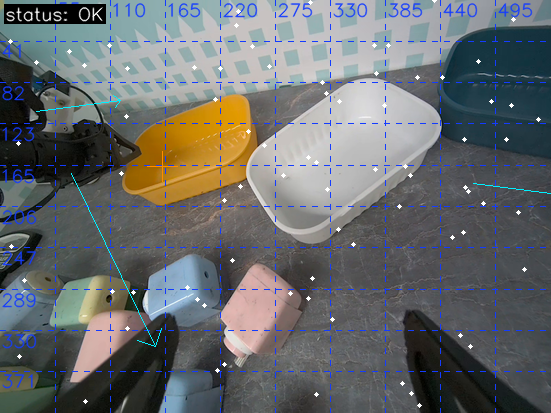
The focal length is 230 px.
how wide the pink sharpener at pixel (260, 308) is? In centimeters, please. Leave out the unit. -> 7.7
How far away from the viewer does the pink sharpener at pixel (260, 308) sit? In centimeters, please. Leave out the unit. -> 22.1
